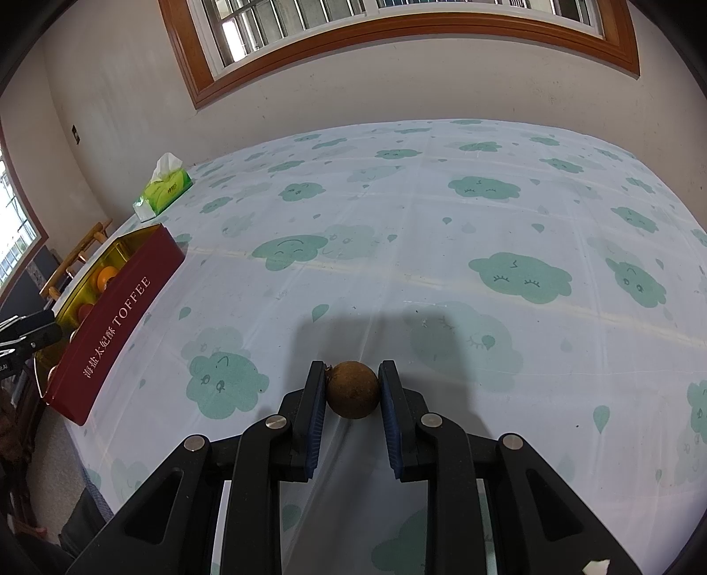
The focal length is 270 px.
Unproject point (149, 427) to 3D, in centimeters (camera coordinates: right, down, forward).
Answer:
(-13.7, 8.5, 13.1)

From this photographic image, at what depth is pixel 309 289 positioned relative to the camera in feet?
0.593

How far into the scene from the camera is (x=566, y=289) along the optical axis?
0.131 metres

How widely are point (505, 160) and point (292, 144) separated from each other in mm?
426

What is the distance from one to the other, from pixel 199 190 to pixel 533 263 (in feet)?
1.889

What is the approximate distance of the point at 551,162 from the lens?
248mm

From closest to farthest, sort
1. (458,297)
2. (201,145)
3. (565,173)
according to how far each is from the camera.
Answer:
(458,297)
(565,173)
(201,145)

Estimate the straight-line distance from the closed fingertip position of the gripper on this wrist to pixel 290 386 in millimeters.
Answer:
35

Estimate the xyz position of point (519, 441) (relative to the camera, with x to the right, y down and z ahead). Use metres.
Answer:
(0.049, 0.041, 0.060)

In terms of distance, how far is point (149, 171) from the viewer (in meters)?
1.146

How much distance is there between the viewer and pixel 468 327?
134mm

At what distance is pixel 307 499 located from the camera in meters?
0.094

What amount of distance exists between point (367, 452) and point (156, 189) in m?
0.635

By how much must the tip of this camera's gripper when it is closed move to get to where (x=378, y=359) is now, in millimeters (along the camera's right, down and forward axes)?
(13, -7, 6)

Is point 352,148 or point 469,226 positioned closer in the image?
point 469,226

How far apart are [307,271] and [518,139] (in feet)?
1.306

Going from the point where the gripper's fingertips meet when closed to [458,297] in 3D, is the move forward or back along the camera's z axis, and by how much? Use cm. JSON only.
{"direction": "forward", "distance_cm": 1.9}

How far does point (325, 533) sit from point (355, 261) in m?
0.165

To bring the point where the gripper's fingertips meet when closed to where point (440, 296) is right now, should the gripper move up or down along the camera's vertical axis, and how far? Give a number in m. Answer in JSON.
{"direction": "up", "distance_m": 0.039}

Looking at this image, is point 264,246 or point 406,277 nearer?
point 406,277

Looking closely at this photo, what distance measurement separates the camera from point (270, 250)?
227 millimetres

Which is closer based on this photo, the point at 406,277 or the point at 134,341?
the point at 406,277

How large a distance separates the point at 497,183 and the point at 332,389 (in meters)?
0.249

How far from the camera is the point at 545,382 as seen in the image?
102mm

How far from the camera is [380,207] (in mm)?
233

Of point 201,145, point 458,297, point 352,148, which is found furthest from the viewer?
point 201,145

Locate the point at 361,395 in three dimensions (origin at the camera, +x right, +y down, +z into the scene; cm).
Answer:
(0.4, 3.7, 10.4)
